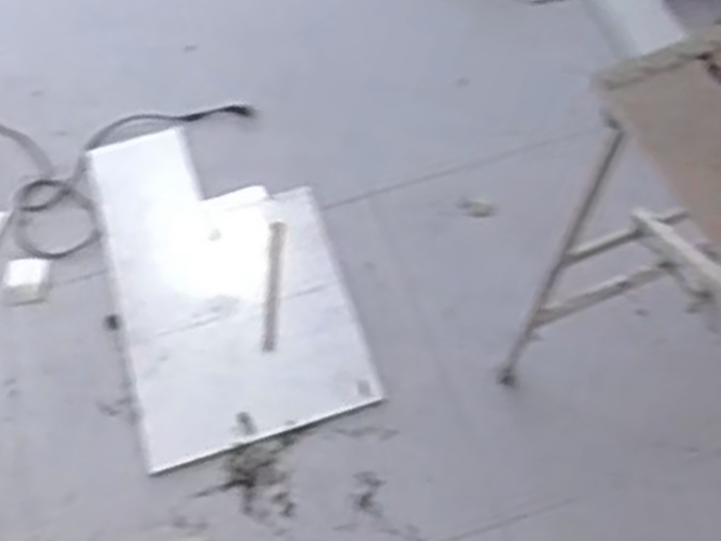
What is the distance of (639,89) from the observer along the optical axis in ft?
3.641

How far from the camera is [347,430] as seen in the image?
1.761 metres

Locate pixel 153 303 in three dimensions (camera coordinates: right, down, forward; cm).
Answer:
(-39.2, 6.4, 196.0)

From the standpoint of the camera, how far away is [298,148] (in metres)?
2.096

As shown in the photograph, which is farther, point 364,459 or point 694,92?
point 364,459

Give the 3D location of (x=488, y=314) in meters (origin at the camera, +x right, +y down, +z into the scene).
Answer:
(0.227, 0.077, 1.817)

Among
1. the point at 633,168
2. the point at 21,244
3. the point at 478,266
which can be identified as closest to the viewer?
the point at 633,168

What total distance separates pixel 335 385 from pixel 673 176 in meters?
0.856

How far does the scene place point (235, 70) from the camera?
2.204 metres

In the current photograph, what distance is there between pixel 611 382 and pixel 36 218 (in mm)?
1193

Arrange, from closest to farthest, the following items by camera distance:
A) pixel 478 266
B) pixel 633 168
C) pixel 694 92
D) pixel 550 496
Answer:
pixel 694 92 → pixel 633 168 → pixel 550 496 → pixel 478 266

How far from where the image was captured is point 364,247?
6.485 ft

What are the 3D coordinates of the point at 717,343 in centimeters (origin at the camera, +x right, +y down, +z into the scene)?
(55.2, 11.2, 157.1)

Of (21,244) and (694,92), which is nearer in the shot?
(694,92)

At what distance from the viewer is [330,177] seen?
2.055 meters

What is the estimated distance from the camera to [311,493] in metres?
1.724

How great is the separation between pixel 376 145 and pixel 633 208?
72.2cm

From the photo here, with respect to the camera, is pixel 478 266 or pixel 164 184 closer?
pixel 478 266

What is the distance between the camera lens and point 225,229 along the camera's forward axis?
2032mm

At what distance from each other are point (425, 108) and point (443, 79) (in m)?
0.069

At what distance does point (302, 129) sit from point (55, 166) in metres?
0.533

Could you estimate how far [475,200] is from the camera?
195.4 centimetres

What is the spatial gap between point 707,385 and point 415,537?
1.713 ft
